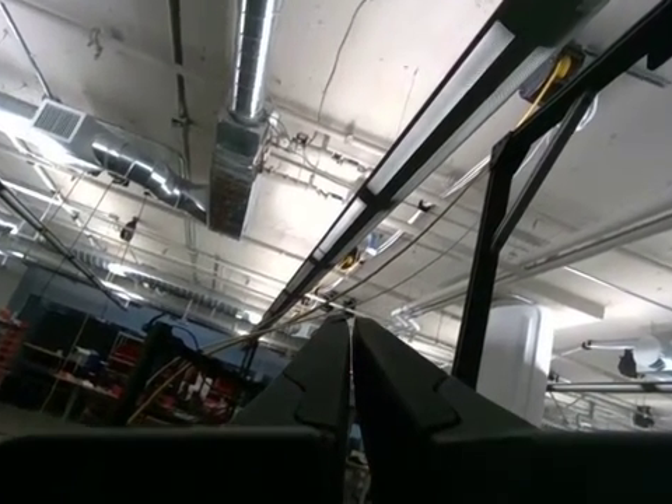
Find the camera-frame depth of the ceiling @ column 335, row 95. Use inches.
It's roughly 102.7 inches from the lens.
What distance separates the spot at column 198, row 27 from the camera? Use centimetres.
Approximately 245.8 centimetres.
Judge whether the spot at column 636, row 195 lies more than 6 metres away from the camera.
No
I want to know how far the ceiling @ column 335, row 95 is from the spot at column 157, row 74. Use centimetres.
Estimated: 120.6 centimetres.
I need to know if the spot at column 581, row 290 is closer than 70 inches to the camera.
No
